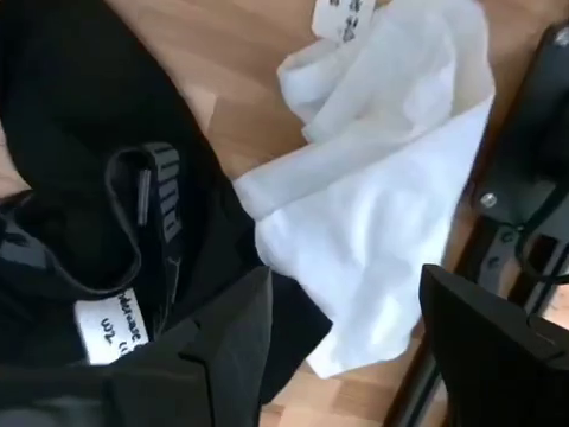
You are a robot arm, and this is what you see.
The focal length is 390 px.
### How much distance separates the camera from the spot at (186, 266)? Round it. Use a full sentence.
From the look of it, the spot at (186, 266) is 0.26 m from the camera.

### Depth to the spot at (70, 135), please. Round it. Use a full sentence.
The camera's distance to the spot at (70, 135) comes out to 0.25 m.

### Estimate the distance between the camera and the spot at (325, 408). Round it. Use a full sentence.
Seen from the camera, the spot at (325, 408) lies at a depth of 0.33 m.

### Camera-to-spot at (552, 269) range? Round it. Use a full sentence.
The camera sees the spot at (552, 269) at a depth of 0.28 m.

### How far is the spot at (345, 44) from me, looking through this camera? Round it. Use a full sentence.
The spot at (345, 44) appears at a camera distance of 0.24 m.

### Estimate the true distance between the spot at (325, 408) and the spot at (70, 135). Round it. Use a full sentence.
The distance of the spot at (325, 408) from the spot at (70, 135) is about 0.28 m.

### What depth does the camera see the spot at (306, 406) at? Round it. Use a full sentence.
The spot at (306, 406) is at a depth of 0.32 m.

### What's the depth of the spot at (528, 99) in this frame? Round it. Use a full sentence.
From the look of it, the spot at (528, 99) is 0.23 m from the camera.

